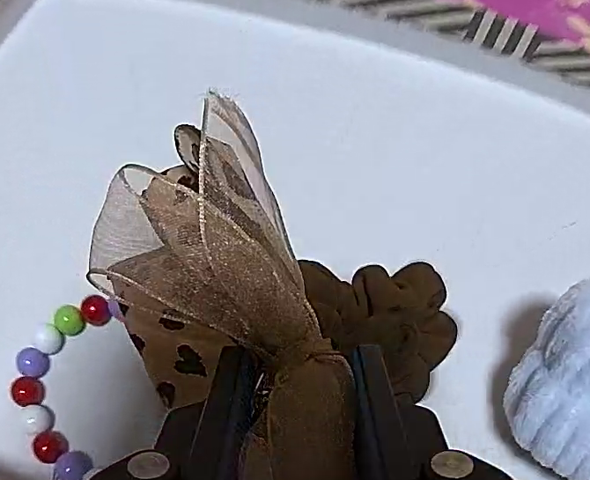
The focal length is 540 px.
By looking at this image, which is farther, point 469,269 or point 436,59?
point 436,59

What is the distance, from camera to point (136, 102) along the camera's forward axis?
0.210 metres

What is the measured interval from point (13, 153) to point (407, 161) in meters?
0.158

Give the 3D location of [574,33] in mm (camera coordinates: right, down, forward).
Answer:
(175, -128, 289)

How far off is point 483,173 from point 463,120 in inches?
1.14

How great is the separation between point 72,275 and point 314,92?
0.405 feet

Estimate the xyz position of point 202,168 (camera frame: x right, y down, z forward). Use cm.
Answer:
(-2.0, -1.5, 11.3)

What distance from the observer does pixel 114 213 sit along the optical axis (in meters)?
0.116

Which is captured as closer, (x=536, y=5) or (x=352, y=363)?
(x=352, y=363)

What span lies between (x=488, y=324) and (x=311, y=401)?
104 mm

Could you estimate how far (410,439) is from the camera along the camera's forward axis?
0.282ft

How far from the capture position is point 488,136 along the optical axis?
22.6cm

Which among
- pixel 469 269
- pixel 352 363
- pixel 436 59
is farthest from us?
pixel 436 59

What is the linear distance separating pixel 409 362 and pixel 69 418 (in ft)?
0.335

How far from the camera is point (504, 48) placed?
227 mm

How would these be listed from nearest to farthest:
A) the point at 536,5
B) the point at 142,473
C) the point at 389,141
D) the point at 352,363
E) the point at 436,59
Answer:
the point at 142,473 → the point at 352,363 → the point at 389,141 → the point at 436,59 → the point at 536,5

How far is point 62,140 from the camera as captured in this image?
0.646 feet

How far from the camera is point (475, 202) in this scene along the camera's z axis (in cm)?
20.8

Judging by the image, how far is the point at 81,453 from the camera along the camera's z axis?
0.142 m

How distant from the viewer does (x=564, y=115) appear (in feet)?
0.789

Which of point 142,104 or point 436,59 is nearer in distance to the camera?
point 142,104

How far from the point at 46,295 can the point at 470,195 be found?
0.163 metres

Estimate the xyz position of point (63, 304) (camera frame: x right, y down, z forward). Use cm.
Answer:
(-7.6, 2.1, 16.6)
